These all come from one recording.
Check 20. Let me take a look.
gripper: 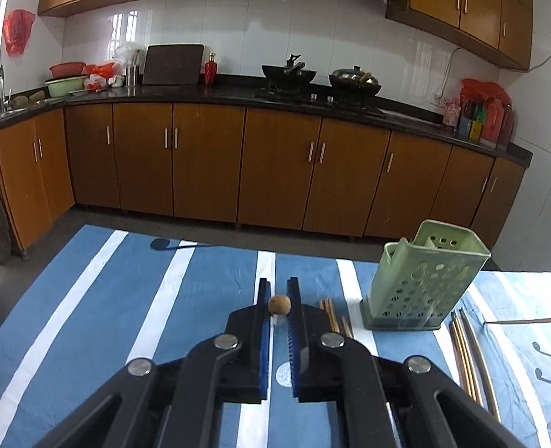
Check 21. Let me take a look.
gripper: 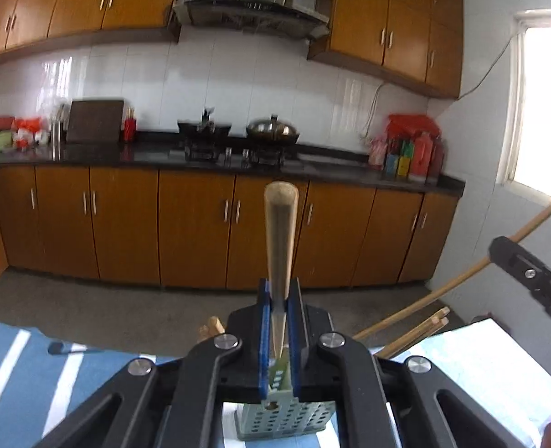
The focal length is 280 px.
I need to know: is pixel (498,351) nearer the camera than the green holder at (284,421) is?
No
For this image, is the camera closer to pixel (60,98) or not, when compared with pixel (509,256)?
No
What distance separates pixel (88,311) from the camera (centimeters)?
123.2
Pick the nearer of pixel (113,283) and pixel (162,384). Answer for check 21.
pixel (162,384)
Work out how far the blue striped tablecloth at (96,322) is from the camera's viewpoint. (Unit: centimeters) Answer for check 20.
28.7
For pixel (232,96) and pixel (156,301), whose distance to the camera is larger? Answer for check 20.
pixel (232,96)
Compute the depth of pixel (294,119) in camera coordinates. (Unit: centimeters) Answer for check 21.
186.8
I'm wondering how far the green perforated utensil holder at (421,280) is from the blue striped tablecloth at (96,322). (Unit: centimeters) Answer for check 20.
40.5
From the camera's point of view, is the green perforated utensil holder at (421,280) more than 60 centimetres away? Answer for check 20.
No
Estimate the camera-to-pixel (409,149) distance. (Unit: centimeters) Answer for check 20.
138.6
